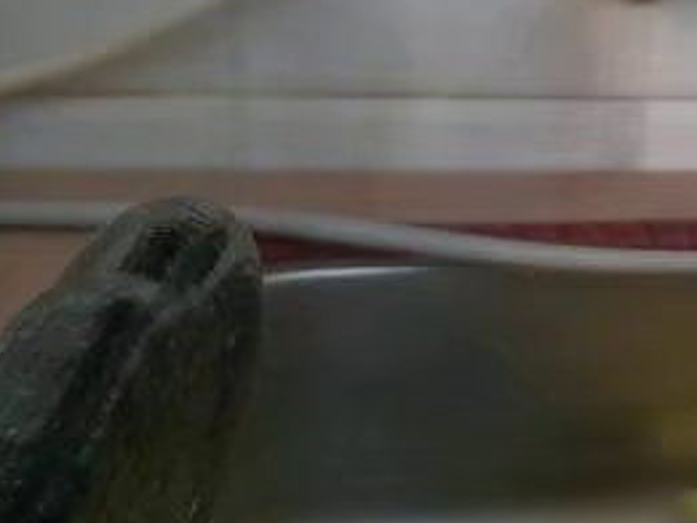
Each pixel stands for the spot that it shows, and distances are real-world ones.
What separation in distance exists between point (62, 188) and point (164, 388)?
17.00 inches

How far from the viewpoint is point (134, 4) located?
0.490 meters

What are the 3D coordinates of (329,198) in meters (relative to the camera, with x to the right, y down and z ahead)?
(-0.008, -0.030, 0.497)

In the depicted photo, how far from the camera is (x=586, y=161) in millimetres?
531

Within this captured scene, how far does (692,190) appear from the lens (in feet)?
1.660

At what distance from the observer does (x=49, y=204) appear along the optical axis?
18.20 inches

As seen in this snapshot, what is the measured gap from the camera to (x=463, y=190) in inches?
19.86

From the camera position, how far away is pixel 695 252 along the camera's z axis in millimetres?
451

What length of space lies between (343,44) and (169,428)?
1.435ft

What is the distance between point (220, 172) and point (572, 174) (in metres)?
0.172

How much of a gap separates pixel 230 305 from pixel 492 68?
43.4 centimetres

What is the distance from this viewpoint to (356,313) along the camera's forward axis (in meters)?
0.456

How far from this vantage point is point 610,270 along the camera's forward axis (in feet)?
1.475

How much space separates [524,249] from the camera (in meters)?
0.449

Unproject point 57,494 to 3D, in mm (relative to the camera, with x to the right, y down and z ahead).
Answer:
(-16, 13, 65)

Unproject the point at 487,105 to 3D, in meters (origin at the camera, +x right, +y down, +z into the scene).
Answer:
(0.068, -0.077, 0.518)
